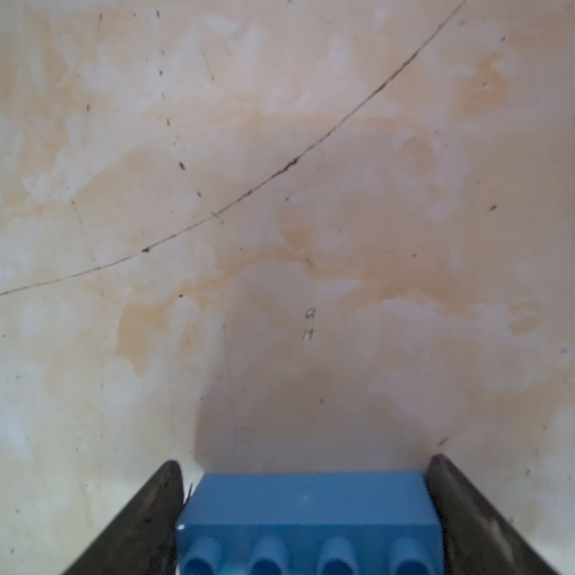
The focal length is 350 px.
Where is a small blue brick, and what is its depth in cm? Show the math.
Pixel: (279, 537)
Edge pixels: (177, 536), (441, 536)
Apparent size = 441 - 177 = 264 px
Real size ≈ 6.1 cm
Distance from the camera = focal length × real size / apparent size = 350 × 6.1 / 264 = 8.1 cm
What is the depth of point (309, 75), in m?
0.095
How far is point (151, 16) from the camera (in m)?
0.098
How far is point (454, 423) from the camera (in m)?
0.096
